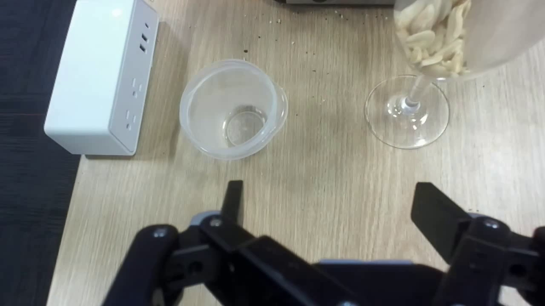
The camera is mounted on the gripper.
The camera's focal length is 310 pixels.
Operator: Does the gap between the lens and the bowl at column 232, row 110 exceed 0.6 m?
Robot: no
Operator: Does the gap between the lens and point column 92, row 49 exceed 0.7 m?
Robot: no
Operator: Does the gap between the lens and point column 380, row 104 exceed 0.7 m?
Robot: no
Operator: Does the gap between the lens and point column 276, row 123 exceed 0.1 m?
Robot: yes
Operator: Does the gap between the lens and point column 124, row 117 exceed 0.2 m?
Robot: yes
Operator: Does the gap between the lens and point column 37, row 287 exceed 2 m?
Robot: no
